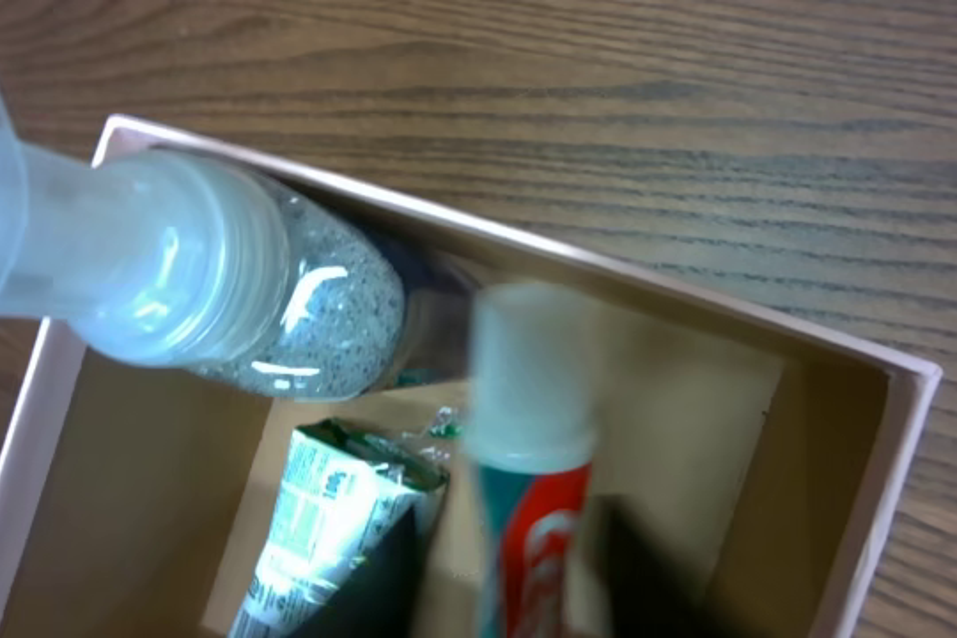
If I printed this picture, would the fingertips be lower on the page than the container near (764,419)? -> Yes.
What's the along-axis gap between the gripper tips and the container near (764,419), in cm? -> Roughly 9.0 centimeters.
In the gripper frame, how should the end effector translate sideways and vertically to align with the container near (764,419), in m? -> Right: 0.088 meters, down: 0.040 meters.
